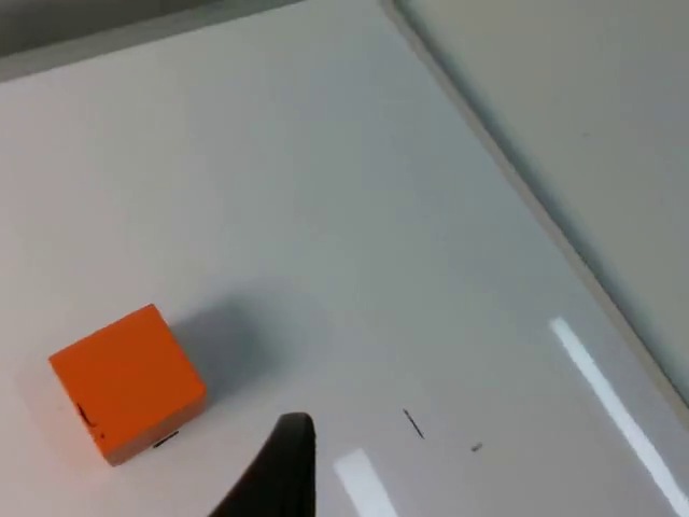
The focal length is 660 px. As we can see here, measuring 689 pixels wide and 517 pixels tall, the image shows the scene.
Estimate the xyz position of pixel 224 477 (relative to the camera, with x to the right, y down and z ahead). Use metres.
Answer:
(-0.062, 0.104, 0.335)

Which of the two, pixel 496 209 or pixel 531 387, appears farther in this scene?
pixel 496 209

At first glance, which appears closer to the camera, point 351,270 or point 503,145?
point 351,270

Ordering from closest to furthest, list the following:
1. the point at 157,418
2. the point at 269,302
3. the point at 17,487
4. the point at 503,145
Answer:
the point at 157,418, the point at 17,487, the point at 269,302, the point at 503,145

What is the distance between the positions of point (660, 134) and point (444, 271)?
25.3cm

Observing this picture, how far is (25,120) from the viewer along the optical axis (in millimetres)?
394

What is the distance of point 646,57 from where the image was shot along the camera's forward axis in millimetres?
578

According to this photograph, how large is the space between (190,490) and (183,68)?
0.879ft

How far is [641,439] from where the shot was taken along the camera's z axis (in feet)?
1.34

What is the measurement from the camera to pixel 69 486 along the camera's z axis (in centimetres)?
31.6

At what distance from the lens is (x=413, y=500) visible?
354mm

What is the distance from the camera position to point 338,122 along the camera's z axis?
1.484 feet

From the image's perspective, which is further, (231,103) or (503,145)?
(503,145)

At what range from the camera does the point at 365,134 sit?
0.45 m

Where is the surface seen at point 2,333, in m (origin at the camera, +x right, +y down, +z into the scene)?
(-0.175, 0.032, 0.338)

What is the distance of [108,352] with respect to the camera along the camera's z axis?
29.4 centimetres

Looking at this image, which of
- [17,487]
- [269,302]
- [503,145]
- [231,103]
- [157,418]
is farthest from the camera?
[503,145]

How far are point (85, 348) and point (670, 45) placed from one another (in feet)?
1.82

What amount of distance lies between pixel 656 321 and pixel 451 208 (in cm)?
16.3

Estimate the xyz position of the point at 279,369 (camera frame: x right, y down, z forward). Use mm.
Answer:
(-38, 55, 365)

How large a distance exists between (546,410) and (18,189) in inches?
13.03

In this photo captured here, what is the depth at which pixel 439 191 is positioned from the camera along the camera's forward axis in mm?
449

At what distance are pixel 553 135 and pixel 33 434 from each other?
407 millimetres
